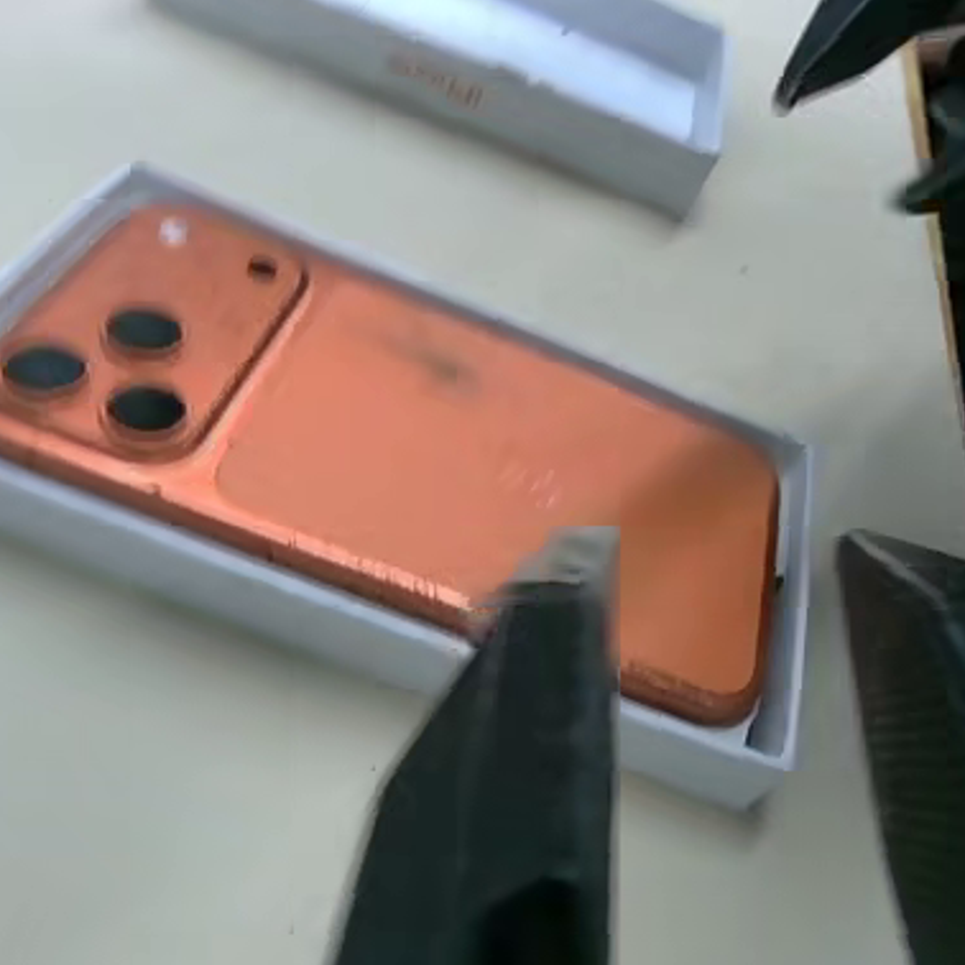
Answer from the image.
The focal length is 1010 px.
### Compute the real length of the phone. Measure in centimeters. Number only.
15.4

